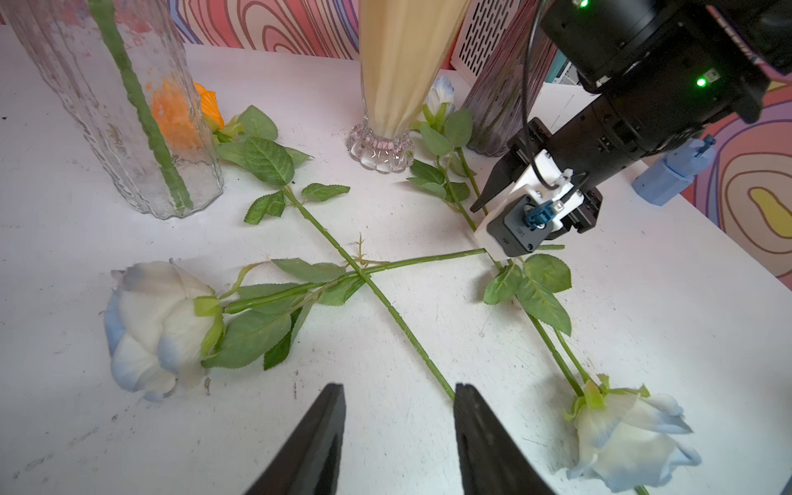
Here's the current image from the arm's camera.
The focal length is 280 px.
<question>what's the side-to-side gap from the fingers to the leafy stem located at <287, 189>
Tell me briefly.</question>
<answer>Should be 11.3 cm left.</answer>
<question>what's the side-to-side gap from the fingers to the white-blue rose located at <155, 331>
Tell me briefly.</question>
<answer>Should be 12.8 cm left.</answer>
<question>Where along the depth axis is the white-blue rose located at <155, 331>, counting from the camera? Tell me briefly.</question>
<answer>Depth: 14.6 cm.</answer>
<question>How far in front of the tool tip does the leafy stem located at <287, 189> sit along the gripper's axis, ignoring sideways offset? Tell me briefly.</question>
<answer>21.7 cm ahead.</answer>
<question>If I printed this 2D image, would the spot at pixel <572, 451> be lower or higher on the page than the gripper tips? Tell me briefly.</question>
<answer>In the 2D image, the spot at pixel <572, 451> appears lower than the gripper tips.</answer>
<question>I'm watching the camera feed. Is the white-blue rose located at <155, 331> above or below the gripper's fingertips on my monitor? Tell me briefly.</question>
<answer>The white-blue rose located at <155, 331> appears above the gripper's fingertips in the camera image.</answer>
